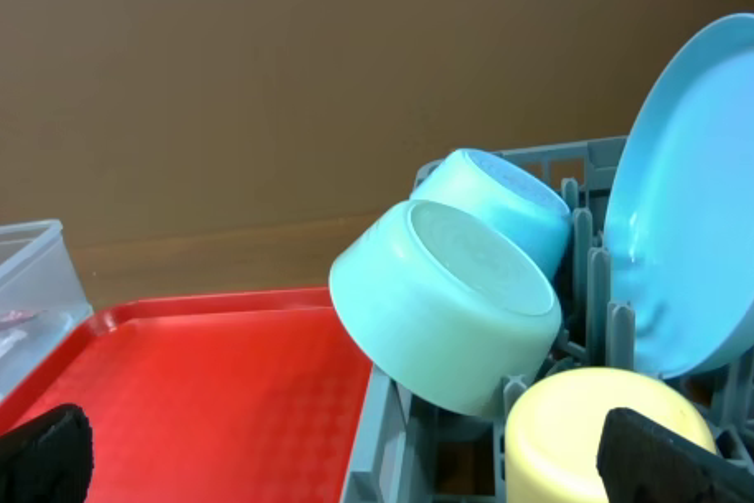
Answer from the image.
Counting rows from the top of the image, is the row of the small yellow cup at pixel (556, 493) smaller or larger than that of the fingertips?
larger
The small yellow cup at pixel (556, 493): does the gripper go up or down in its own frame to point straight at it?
down
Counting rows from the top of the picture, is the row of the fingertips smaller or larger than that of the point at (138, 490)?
smaller
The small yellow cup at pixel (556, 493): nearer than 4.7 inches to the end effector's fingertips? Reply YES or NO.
YES
